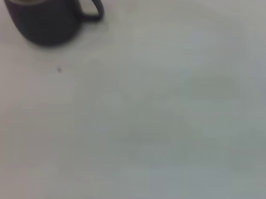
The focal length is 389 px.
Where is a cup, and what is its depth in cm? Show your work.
Position in the image: (47, 20)
Endpoints: (11, 19), (102, 19)
Size in pixels = 102 − 11 = 91 px
Real size ≈ 12.6 cm
Depth = focal length × real size / size in pixels = 389 × 12.6 / 91 = 53.9 cm
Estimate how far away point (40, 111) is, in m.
0.532
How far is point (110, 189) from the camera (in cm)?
49.0
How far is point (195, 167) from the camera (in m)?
0.500
